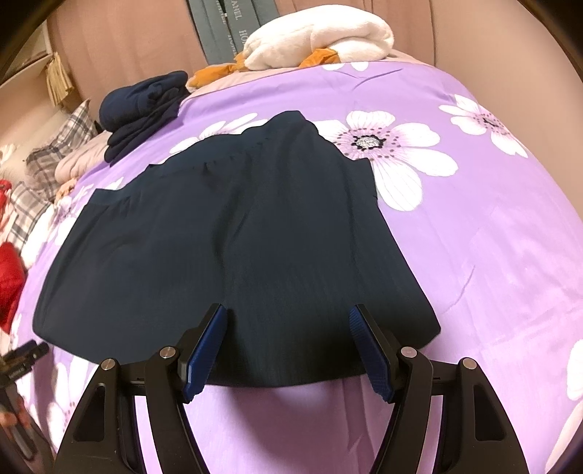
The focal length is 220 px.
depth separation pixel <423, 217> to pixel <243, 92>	28.8 cm
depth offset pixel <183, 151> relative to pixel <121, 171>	-14.4 cm
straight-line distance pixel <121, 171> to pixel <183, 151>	32.0 cm
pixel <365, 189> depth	17.4 cm
